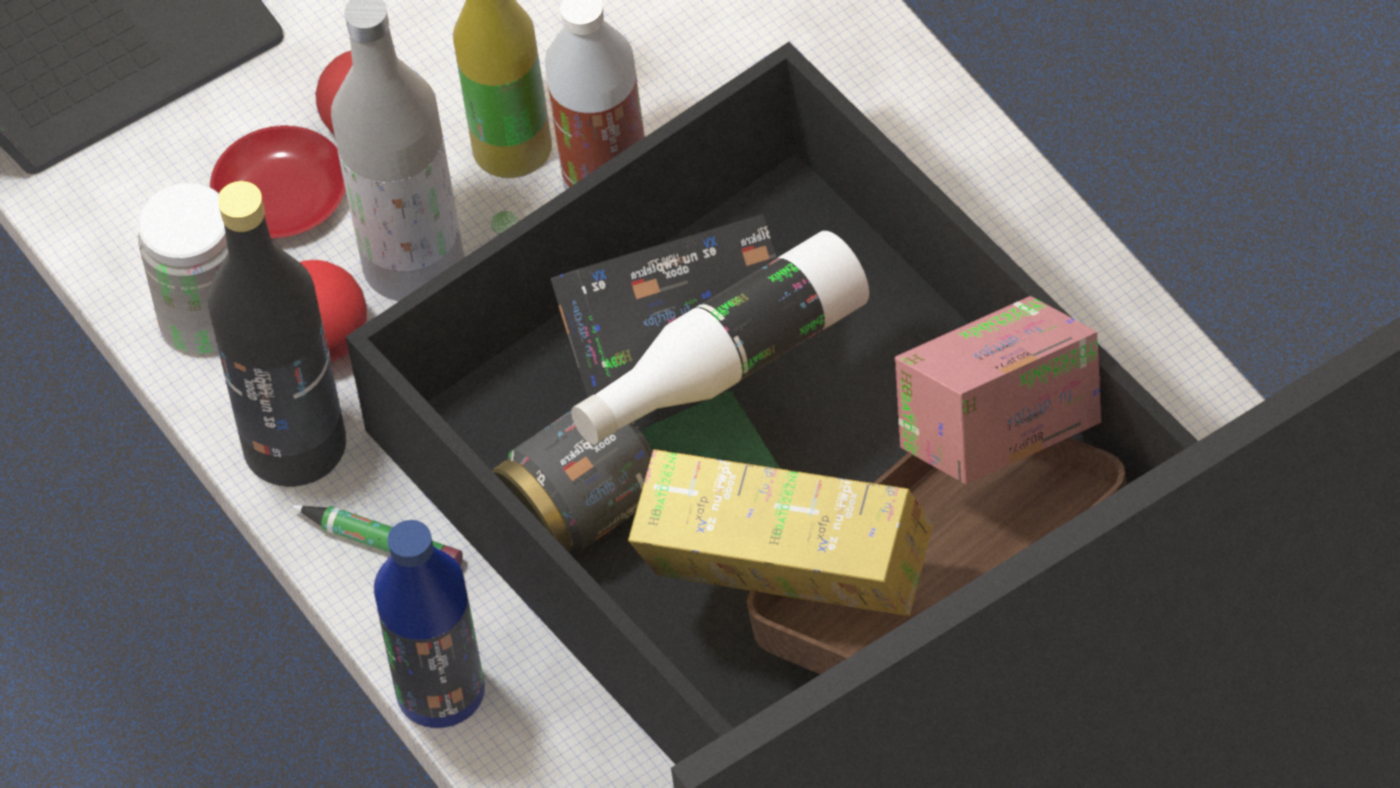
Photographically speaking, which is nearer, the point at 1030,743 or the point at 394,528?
the point at 1030,743

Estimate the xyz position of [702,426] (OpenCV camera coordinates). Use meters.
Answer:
(0.002, 0.023, 4.660)

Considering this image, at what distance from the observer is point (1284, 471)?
4.080 metres

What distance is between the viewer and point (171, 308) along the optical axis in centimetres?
471.9

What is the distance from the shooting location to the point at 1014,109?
5928 mm

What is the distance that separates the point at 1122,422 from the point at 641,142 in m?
0.409

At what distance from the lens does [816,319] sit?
15.073ft

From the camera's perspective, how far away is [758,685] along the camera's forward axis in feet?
14.992

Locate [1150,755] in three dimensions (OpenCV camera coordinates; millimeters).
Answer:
(293, 235, 4247)

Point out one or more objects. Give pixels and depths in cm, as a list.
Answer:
- bottle [393, 161]: 463.6 cm
- box [998, 389]: 450.3 cm

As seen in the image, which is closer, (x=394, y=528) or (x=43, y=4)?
(x=394, y=528)

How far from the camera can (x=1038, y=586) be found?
399.5cm

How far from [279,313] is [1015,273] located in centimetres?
52.1

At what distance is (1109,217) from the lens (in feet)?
19.202

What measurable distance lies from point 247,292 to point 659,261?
0.300 meters

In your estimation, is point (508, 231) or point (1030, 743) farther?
point (508, 231)

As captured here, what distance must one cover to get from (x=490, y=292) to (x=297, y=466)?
186 millimetres

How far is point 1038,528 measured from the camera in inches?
180.01
